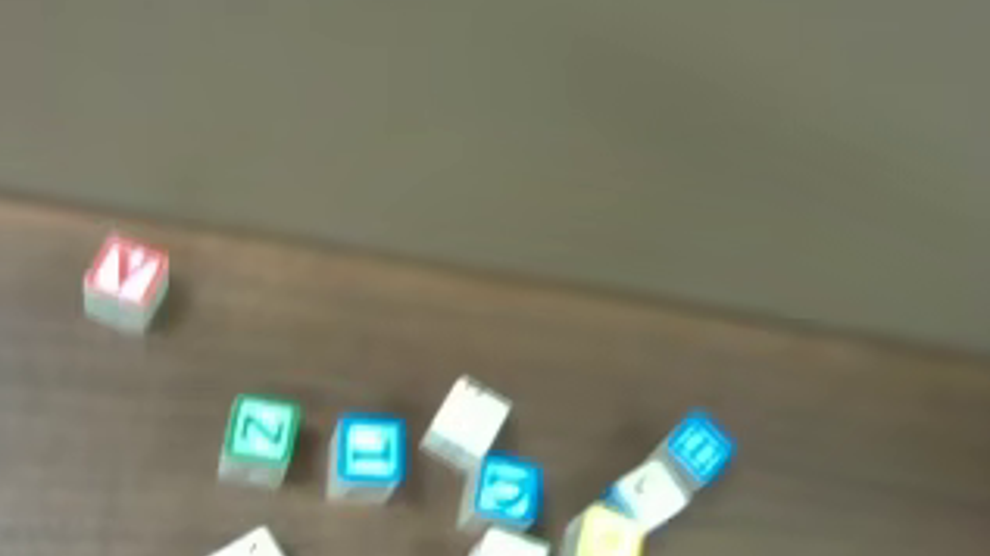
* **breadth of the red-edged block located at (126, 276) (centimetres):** 3.5
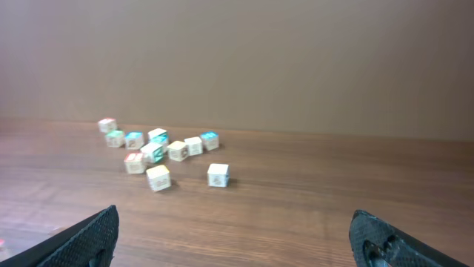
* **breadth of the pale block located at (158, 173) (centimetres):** 3.3
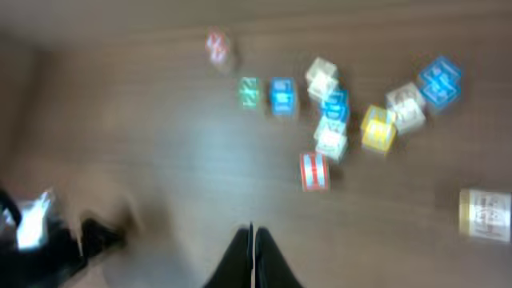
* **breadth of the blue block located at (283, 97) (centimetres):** 3.3
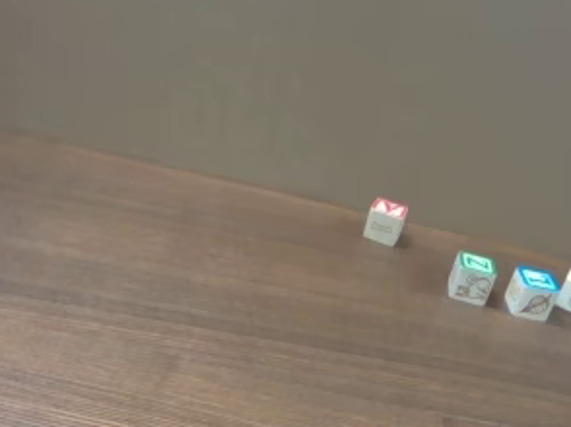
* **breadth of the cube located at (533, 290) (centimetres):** 3.7
